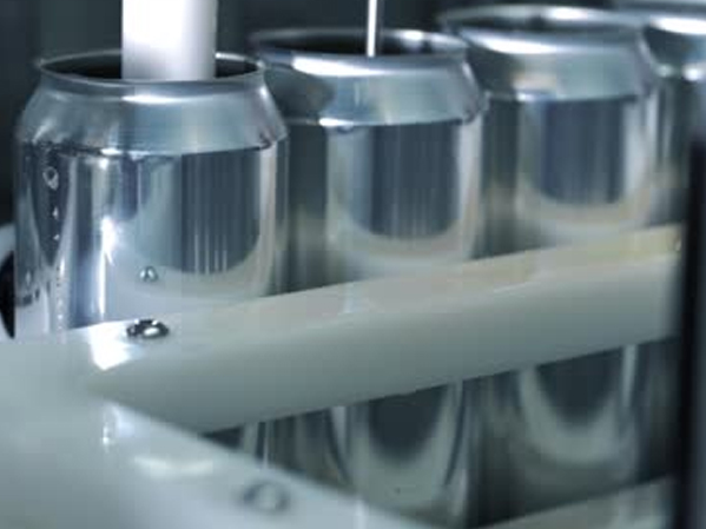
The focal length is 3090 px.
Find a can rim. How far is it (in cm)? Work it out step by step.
Position in the image: (112, 79)
Edge pixels: (37, 66), (262, 77)
Span in pixels = √((262 - 37)² + (77 - 66)²) = 225 px
Real span ≈ 5.8 cm
Distance = focal length · real span / span in pixels = 3090 · 5.8 / 225 = 79.7 cm
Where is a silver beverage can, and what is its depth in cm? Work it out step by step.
Position in the image: (144, 193)
Edge pixels: (14, 260), (282, 125)
Span in pixels = √((282 - 14)² + (260 - 125)²) = 300 px
Real span ≈ 7.4 cm
Distance = focal length · real span / span in pixels = 3090 · 7.4 / 300 = 76.2 cm
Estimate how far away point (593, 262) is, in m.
0.797
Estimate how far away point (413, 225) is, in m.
0.796
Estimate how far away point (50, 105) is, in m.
0.762
